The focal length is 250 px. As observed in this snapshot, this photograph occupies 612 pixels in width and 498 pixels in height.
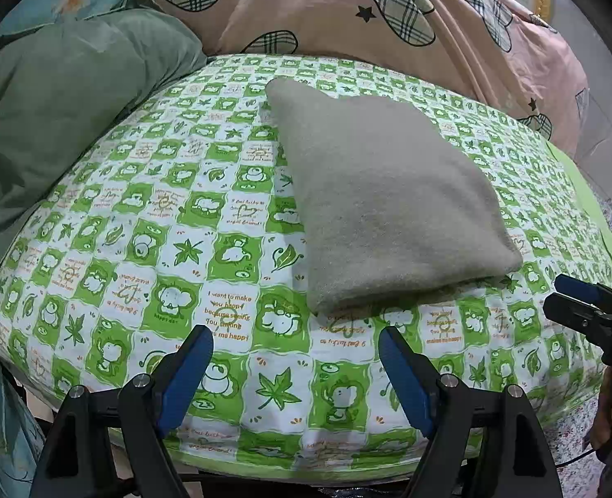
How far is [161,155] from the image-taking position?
0.255 meters

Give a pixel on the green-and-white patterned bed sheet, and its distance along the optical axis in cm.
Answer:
(202, 248), 18.5 cm

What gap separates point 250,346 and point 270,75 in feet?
1.530

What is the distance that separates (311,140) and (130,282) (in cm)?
18.0

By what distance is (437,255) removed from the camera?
0.161m

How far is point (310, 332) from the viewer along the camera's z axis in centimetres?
15.3

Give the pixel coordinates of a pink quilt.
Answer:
[341, 21]

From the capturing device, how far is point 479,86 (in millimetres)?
446

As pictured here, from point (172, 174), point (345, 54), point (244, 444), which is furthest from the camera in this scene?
point (345, 54)

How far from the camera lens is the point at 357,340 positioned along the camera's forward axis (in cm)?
15.3

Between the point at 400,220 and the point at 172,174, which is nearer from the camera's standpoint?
the point at 400,220

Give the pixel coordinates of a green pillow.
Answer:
(66, 107)

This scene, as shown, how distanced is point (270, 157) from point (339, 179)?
0.422 ft

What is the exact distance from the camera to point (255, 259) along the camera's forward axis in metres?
0.183

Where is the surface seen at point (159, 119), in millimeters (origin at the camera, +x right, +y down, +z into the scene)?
(-220, -201, 305)

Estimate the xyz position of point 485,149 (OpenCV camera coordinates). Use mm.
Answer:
(347, -196, 373)

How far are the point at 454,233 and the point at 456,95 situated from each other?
544 mm

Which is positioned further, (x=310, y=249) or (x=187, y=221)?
(x=187, y=221)

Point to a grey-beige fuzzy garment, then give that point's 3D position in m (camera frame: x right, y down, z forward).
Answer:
(387, 198), at (0.055, -0.034, 0.164)

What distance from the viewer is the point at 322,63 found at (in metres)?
0.447

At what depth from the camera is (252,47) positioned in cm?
44.4
